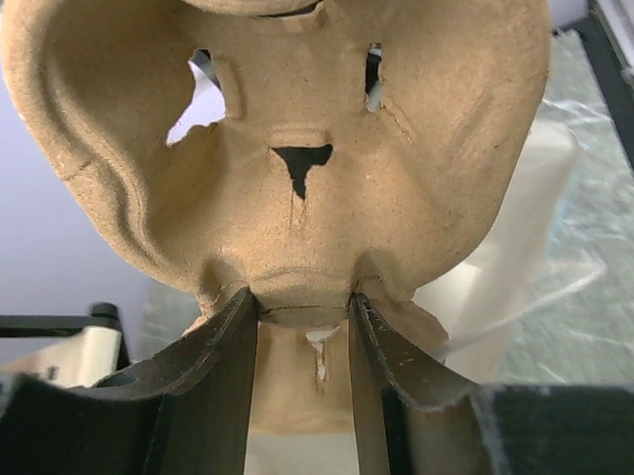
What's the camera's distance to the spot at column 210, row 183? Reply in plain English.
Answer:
Looking through the camera, the spot at column 210, row 183 is about 13.7 cm away.
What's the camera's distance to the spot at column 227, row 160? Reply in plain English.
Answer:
Looking through the camera, the spot at column 227, row 160 is about 14.0 cm away.
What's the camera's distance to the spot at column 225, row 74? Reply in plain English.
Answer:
Looking through the camera, the spot at column 225, row 74 is about 12.5 cm away.
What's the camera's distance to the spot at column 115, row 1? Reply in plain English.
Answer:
Looking through the camera, the spot at column 115, row 1 is about 9.1 cm away.
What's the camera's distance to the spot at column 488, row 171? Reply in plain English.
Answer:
Looking through the camera, the spot at column 488, row 171 is about 10.5 cm away.
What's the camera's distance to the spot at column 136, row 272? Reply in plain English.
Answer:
Looking through the camera, the spot at column 136, row 272 is about 75.2 cm away.
